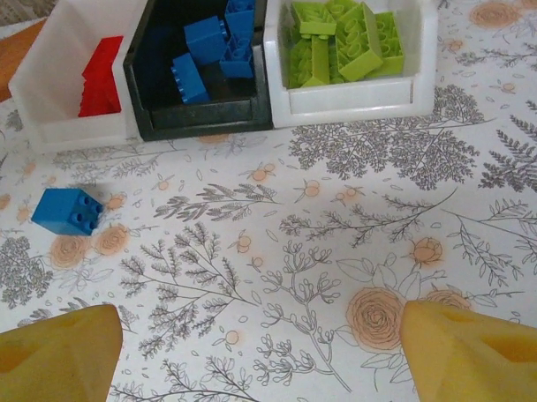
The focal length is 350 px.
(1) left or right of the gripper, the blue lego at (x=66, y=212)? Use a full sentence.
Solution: Horizontally, the blue lego at (x=66, y=212) is offset from the gripper to the left.
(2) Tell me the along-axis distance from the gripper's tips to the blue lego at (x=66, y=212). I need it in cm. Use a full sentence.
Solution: In the gripper's forward direction, the gap from the tips to the blue lego at (x=66, y=212) measures 18.2 centimeters.
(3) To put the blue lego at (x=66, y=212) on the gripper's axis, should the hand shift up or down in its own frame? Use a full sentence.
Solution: In the gripper's own frame, the vertical direction toward the blue lego at (x=66, y=212) is down.
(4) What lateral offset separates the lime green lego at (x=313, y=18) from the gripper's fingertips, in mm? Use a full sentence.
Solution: The lateral shift required before the jaws line up with the lime green lego at (x=313, y=18) is 53 millimeters to the right.
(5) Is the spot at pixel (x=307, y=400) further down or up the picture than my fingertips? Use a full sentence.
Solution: In the picture, the spot at pixel (x=307, y=400) appears further down.
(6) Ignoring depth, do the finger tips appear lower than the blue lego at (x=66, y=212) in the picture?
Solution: Yes.
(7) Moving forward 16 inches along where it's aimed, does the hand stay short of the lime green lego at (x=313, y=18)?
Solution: no
